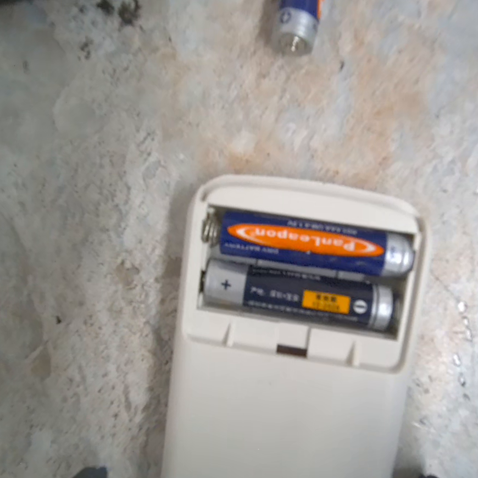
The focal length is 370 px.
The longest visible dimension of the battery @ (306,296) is 43 millimetres.
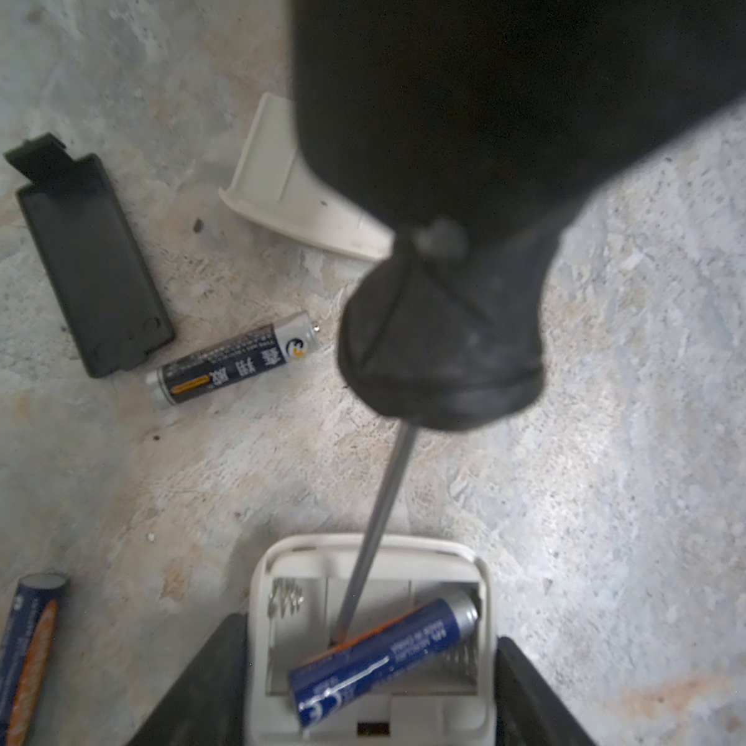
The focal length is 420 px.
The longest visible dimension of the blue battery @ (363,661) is 40 millimetres.
